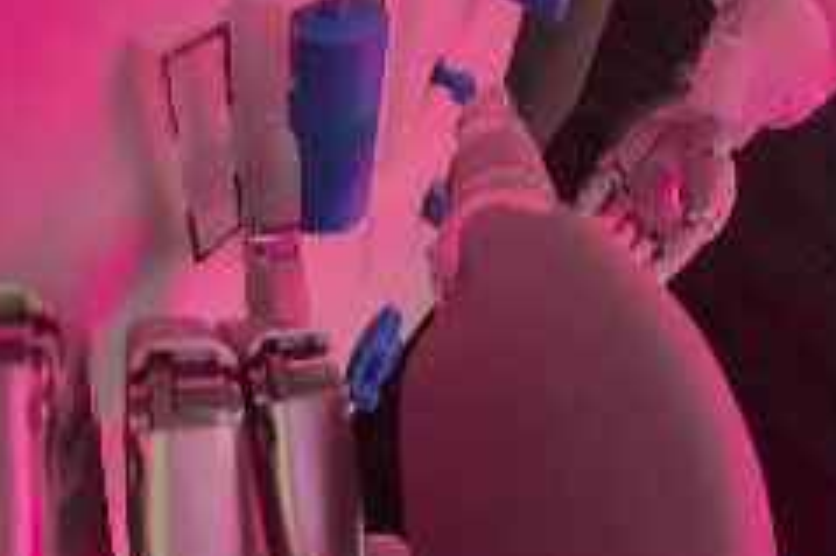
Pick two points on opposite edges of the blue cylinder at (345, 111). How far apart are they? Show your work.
True size ≈ 2.5 cm
Opposite edges: (291, 109), (378, 113)
Apparent size = √((378 - 291)² + (113 - 109)²) = 87 px
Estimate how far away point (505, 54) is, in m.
0.31
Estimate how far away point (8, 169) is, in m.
0.09
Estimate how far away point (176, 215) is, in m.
0.13
